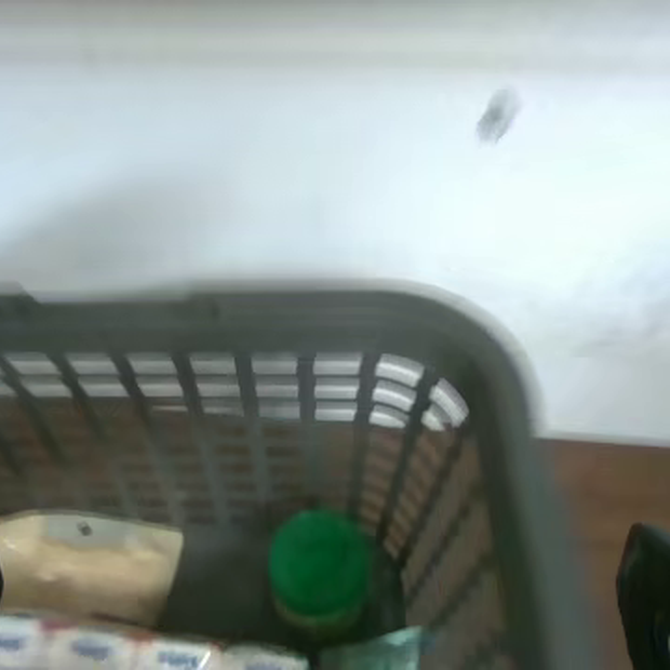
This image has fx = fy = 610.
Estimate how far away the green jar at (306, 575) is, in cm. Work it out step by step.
Real span ≈ 7.2 cm
Edges: (270, 575), (369, 575)
Apparent span = 369 − 270 = 99 px
Depth = focal length × real span / apparent span = 610 × 7.2 / 99 = 44.4 cm
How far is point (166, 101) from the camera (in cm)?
37.5
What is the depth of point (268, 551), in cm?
49.6
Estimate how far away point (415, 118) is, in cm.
36.5
